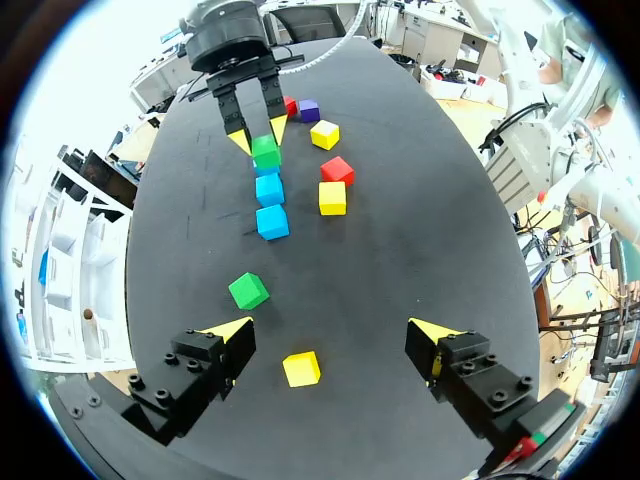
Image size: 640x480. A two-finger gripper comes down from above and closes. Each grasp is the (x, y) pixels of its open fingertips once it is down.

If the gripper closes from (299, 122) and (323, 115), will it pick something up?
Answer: Yes

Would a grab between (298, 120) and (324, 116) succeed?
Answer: Yes

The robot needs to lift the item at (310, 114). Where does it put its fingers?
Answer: [[295, 117], [324, 112]]

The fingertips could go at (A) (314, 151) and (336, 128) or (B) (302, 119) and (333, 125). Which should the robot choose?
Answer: A

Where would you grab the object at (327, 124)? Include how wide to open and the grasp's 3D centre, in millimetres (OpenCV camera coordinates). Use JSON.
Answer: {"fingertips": [[299, 145], [350, 134]], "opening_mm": 81, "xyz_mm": [-7, -161, 292]}

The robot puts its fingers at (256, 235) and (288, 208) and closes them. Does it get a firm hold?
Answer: Yes

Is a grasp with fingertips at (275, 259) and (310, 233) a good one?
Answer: No

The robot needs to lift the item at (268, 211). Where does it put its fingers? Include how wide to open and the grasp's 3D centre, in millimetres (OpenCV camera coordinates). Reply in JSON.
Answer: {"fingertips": [[256, 231], [296, 220]], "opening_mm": 54, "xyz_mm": [-66, -23, 255]}

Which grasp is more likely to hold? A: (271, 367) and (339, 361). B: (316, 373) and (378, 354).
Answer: A

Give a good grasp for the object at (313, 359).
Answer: [[282, 369], [327, 362]]

